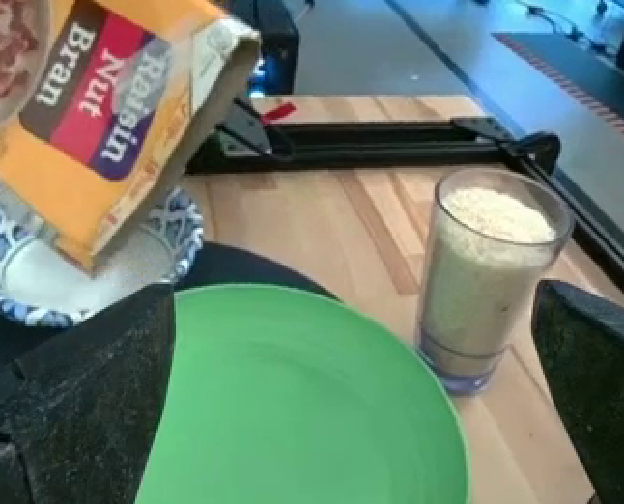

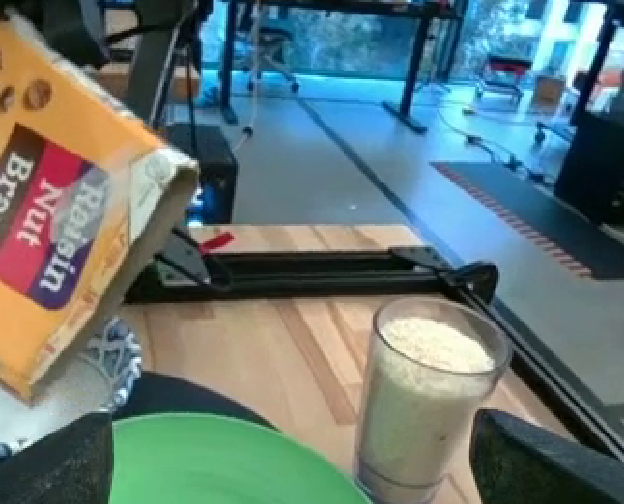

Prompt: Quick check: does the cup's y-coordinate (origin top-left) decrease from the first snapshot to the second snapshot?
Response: no

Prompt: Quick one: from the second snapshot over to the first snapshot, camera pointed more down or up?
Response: down

